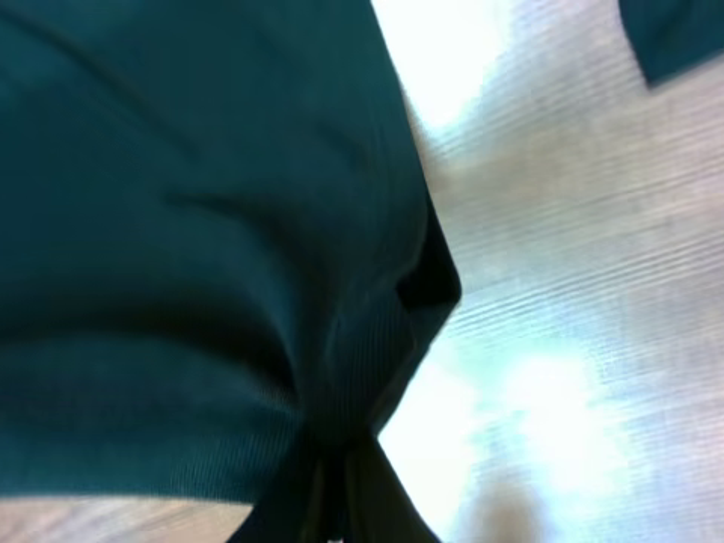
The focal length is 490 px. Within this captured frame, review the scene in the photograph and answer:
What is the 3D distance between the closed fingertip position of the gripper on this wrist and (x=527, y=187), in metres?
0.228

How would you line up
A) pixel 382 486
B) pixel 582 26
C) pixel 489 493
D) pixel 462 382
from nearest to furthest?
1. pixel 382 486
2. pixel 582 26
3. pixel 462 382
4. pixel 489 493

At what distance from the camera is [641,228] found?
0.281 m

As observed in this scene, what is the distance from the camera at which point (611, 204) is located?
279 mm

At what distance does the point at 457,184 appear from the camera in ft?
0.946

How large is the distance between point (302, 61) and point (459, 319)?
0.181m

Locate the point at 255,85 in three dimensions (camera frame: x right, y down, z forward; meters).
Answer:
(-0.060, -0.105, 0.271)

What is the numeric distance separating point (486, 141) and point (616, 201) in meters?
0.079

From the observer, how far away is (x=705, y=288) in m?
0.286

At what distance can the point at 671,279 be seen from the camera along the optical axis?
0.943 feet

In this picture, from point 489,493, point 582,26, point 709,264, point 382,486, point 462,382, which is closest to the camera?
point 382,486

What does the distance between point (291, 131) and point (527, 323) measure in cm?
18.4

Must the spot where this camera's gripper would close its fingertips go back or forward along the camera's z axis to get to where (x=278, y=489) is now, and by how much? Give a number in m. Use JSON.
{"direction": "back", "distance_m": 0.029}

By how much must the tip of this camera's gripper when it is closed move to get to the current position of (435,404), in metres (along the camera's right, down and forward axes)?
(0.056, 0.057, 0.246)

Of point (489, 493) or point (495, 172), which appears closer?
point (495, 172)

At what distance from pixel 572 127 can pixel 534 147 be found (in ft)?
0.069

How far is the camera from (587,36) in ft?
0.831

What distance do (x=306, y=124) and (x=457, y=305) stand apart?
5.45 inches

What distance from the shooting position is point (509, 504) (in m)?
0.358

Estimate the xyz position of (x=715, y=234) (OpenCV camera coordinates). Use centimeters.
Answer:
(19.2, -2.0, 27.6)

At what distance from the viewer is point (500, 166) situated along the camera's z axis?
282 mm

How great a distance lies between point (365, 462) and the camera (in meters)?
0.074

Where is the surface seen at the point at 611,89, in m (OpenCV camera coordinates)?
(0.129, -0.095, 0.260)

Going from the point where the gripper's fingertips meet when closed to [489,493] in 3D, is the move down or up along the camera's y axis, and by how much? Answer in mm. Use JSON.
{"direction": "down", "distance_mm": 126}

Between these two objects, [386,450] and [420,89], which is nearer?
[420,89]

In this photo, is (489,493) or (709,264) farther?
(489,493)

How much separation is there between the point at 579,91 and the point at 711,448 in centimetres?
23.8
